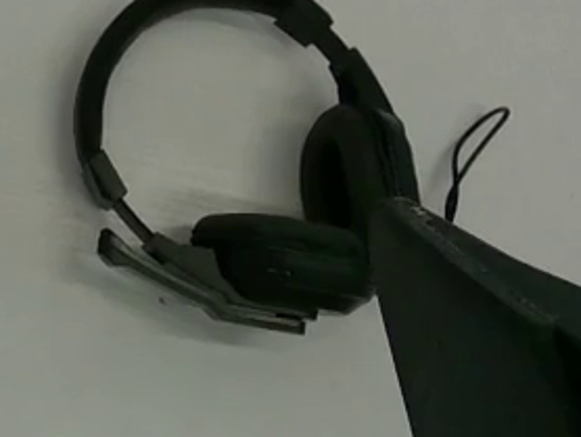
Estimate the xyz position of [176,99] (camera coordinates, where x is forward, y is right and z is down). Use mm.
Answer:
(434, -61, -64)

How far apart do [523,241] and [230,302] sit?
0.702 ft

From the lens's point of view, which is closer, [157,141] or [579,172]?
[157,141]

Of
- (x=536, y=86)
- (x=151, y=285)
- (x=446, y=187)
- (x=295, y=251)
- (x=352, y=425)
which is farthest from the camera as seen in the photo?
(x=536, y=86)

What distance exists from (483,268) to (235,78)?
354mm

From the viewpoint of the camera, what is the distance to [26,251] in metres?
0.393

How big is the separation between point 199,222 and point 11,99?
0.114 meters

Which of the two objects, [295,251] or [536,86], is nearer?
[295,251]

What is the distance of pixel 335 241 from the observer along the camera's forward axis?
0.393 m

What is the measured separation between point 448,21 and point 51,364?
0.313 metres

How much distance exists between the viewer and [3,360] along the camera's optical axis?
0.385m

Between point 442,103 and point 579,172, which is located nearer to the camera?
point 442,103

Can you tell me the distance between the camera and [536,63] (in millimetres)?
543

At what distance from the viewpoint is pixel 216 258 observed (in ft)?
1.269

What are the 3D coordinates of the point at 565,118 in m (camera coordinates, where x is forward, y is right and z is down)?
(0.549, 0.173, -0.065)

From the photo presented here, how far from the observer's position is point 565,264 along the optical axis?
537mm

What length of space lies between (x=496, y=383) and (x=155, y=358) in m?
0.332

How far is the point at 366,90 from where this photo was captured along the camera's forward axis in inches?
17.39

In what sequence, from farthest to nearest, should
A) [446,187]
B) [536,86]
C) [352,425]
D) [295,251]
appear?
[536,86], [446,187], [352,425], [295,251]

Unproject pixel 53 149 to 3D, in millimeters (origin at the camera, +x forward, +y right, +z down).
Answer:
(402, -120, -34)

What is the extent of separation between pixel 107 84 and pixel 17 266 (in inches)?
4.13

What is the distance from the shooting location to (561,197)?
541 millimetres

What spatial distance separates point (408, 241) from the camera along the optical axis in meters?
0.134
